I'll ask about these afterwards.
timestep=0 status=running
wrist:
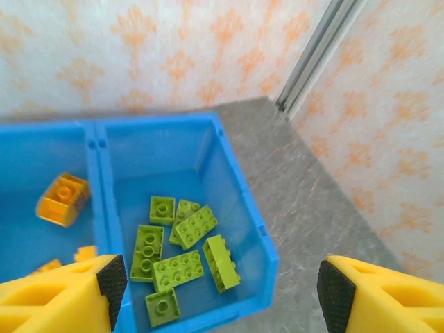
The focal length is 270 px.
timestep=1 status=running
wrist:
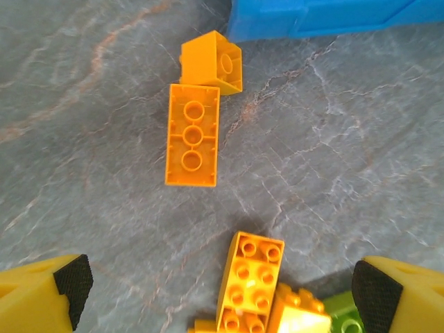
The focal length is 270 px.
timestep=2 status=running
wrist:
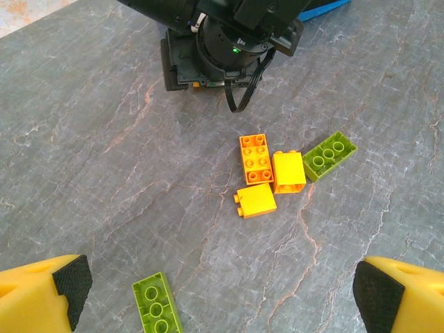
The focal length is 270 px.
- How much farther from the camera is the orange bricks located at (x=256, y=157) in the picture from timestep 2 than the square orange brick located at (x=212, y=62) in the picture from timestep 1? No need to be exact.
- 157 mm
